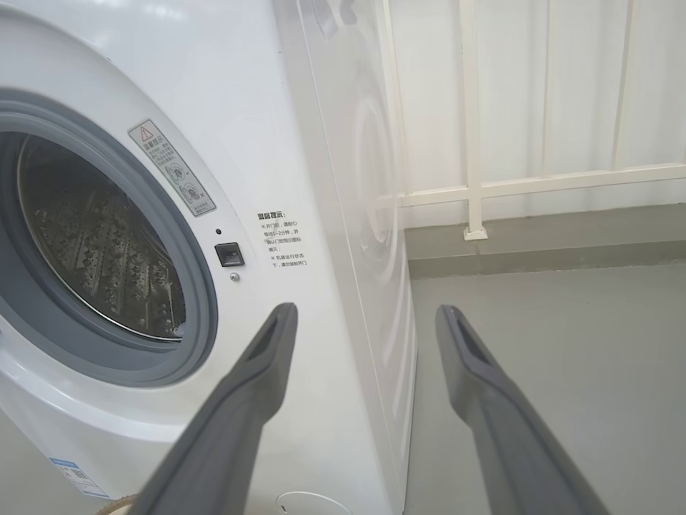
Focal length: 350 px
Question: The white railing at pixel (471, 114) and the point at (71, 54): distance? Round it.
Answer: 85 cm

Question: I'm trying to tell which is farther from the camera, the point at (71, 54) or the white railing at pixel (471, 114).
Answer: The white railing at pixel (471, 114)

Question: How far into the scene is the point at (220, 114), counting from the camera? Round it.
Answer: 23 cm

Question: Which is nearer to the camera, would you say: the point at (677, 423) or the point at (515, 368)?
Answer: The point at (677, 423)

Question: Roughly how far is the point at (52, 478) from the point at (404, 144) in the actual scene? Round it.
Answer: 109 cm

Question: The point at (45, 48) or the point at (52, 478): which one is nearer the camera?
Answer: The point at (45, 48)

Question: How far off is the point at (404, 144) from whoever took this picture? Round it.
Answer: 96 cm

